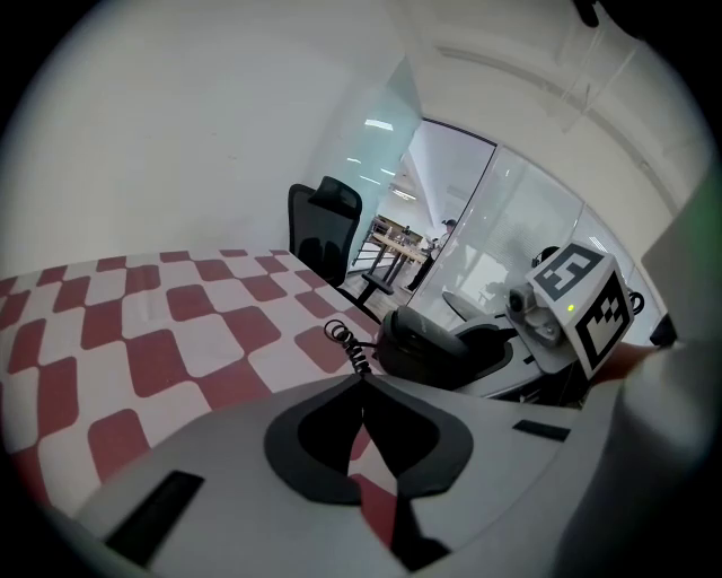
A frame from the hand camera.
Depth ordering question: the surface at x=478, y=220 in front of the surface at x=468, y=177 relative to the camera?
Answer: yes
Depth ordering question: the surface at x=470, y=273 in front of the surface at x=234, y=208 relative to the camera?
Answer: no
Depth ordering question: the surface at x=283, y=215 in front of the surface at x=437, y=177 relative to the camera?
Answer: yes
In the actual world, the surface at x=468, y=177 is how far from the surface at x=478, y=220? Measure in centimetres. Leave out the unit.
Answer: 115
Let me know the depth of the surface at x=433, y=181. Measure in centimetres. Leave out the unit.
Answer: 243
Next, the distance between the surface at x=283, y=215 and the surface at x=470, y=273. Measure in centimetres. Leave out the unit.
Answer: 182
